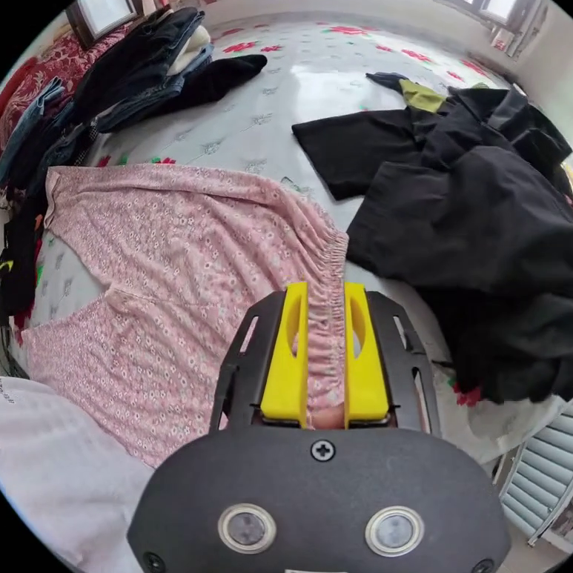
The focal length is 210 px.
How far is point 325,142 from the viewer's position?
1.072 ft

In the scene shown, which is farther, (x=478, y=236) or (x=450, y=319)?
(x=450, y=319)

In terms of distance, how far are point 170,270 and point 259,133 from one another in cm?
31.4

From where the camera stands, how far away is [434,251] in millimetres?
209

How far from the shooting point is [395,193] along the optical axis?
0.282m

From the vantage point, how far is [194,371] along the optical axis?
0.280m

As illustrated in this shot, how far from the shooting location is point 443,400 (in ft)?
0.746

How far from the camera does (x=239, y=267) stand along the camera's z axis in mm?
288

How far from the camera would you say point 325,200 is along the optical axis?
309 mm

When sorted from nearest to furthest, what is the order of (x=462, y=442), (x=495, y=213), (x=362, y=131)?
1. (x=495, y=213)
2. (x=462, y=442)
3. (x=362, y=131)

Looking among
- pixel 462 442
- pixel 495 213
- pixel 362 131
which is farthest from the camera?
pixel 362 131

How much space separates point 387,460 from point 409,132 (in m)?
0.511

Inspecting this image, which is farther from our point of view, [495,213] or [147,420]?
[147,420]

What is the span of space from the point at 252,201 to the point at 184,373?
0.924 feet

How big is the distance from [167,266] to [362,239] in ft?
0.999

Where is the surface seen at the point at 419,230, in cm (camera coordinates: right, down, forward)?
(18.3, -8.1, 24.6)

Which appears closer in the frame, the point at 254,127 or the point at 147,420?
the point at 147,420

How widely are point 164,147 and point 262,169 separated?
0.930ft

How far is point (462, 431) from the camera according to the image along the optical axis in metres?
0.210

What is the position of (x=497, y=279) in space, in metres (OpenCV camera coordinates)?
(0.180, -0.007, 0.120)

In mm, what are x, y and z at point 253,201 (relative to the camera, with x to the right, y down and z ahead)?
(-54, -132, 309)

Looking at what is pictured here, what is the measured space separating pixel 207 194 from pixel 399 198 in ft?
1.022

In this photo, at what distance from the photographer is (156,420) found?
27.3 centimetres
